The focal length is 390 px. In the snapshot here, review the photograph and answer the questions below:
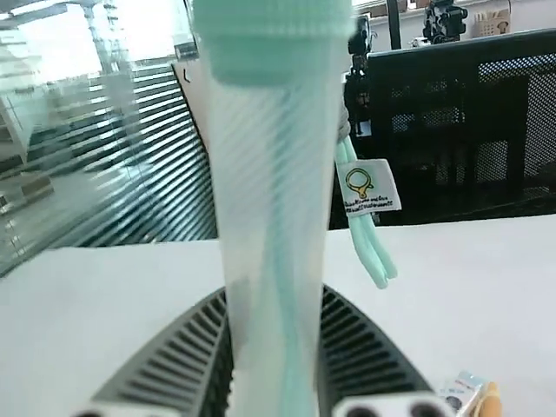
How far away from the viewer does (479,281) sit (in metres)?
0.356

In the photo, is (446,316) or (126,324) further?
(126,324)

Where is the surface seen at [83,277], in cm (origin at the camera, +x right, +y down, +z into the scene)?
(-30.4, 9.4, 61.9)

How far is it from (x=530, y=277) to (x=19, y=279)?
0.769 metres

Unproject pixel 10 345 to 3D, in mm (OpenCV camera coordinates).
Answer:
(-335, 160, 491)

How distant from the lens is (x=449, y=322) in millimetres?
324

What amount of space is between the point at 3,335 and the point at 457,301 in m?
0.558

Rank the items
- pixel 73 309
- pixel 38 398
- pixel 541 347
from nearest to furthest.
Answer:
pixel 541 347
pixel 38 398
pixel 73 309

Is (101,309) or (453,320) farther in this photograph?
(101,309)

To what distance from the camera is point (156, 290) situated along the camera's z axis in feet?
1.667

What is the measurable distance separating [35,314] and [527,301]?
0.595 m

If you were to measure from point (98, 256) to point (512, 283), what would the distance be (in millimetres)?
620

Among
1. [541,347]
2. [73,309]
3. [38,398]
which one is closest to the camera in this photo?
[541,347]

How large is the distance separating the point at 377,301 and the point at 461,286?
0.249ft

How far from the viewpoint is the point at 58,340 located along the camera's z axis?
1.536ft

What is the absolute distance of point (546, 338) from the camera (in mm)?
281

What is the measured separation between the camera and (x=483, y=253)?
15.31 inches

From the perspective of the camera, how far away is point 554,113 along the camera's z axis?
0.665 meters

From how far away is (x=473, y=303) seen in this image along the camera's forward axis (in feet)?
1.095

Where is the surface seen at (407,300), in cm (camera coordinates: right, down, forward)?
(11.9, 7.6, 36.0)

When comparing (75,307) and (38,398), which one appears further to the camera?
(75,307)

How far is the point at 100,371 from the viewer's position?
0.390 meters

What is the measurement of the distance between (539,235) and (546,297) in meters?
0.093
